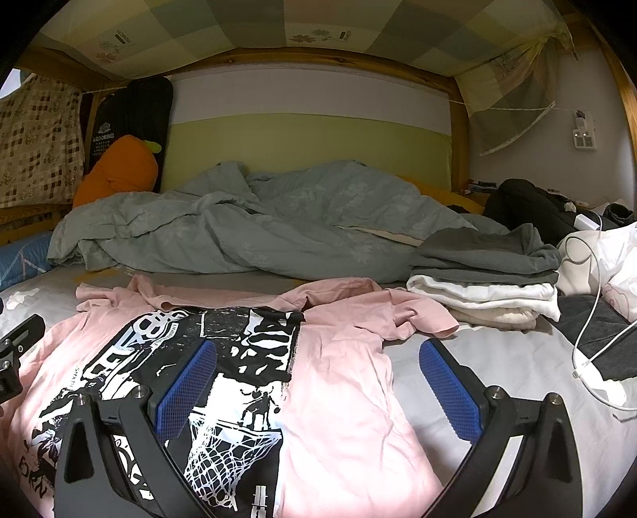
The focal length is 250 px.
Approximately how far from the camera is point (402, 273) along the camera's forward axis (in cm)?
48.2

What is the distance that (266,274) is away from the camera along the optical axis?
1.683ft

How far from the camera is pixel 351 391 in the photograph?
0.183m

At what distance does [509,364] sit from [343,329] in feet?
0.671

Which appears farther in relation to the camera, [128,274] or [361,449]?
[128,274]

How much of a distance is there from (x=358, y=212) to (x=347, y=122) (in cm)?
60.2

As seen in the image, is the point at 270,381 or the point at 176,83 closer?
the point at 270,381

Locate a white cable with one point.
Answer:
[589, 319]

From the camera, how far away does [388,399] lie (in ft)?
0.561

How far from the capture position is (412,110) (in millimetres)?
978

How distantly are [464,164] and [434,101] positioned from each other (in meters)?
0.379

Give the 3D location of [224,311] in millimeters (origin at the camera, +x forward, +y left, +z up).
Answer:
(308, 125, -57)

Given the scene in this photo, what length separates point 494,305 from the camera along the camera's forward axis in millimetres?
260

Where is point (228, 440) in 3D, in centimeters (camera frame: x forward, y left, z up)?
(13.5, 6.4, -12.2)

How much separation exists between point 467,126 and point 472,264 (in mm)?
1152

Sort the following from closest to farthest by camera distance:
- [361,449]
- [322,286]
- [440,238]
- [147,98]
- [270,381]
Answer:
1. [361,449]
2. [270,381]
3. [322,286]
4. [440,238]
5. [147,98]

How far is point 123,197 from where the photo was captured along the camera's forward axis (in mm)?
638

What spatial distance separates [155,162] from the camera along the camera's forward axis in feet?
2.787
